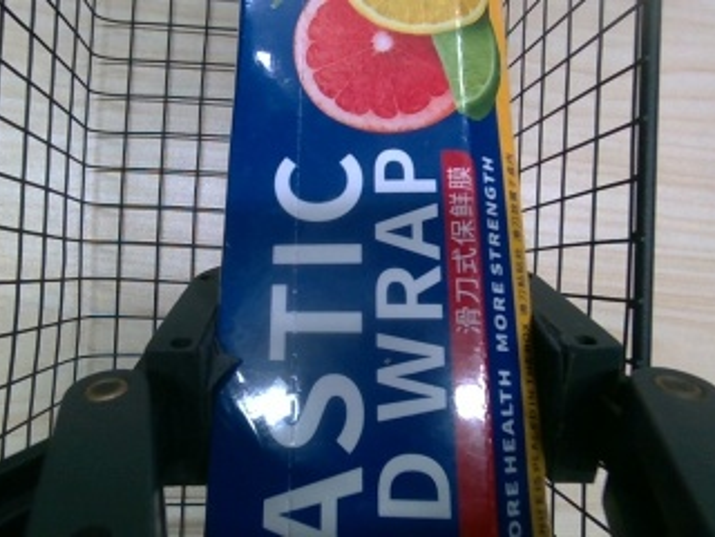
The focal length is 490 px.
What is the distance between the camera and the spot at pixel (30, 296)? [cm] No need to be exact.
Roughly 16 cm from the viewpoint.

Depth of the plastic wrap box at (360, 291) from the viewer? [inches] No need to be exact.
Close to 3 in.

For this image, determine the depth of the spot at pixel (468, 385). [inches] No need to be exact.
That's 3 in.

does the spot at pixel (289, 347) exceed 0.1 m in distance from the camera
Nope.

